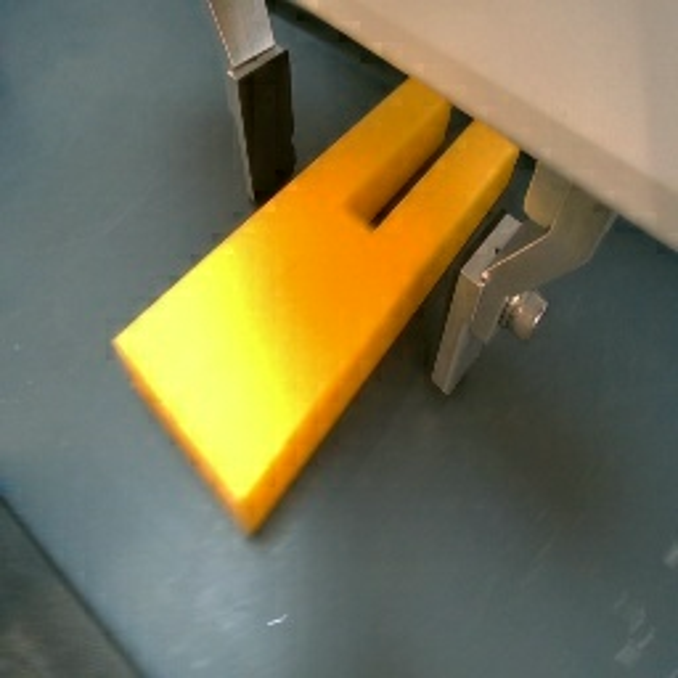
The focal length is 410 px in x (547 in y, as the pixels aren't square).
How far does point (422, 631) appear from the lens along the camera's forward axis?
104 millimetres

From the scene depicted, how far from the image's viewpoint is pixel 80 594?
10.2 centimetres

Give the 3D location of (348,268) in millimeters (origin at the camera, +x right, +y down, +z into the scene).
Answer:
(5, -16, 128)

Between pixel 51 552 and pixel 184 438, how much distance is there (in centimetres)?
4.3

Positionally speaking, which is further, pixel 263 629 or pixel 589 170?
pixel 263 629

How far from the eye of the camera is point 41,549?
0.104m

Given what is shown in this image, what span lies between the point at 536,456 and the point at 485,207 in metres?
0.072

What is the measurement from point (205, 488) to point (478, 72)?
10.1 cm

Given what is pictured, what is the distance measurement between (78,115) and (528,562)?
223mm

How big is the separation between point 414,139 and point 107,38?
17.2 cm

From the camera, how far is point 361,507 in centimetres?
11.6

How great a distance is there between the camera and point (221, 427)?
10.2cm

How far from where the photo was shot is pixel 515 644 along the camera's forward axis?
103 millimetres

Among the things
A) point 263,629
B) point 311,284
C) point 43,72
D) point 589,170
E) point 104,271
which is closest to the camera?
point 589,170

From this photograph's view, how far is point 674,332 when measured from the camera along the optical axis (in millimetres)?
151

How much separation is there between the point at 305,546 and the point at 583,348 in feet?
0.360

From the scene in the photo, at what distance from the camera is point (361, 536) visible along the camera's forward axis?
0.371 feet

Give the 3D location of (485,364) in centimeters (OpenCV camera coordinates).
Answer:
(5.3, 0.6, 14.0)

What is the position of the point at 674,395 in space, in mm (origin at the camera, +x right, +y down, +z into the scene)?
(116, 14, 139)

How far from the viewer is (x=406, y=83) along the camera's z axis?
17.6 cm

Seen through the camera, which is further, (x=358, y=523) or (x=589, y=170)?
(x=358, y=523)

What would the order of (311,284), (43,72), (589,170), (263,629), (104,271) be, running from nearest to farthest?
(589,170) → (263,629) → (311,284) → (104,271) → (43,72)

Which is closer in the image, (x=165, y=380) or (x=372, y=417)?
(x=165, y=380)
